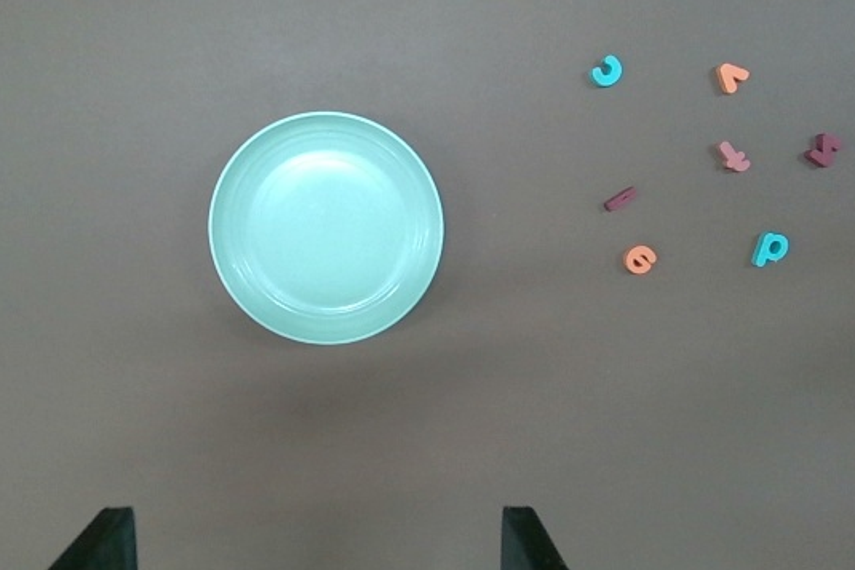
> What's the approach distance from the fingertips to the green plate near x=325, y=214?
0.384 meters
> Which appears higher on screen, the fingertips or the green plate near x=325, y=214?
the green plate near x=325, y=214
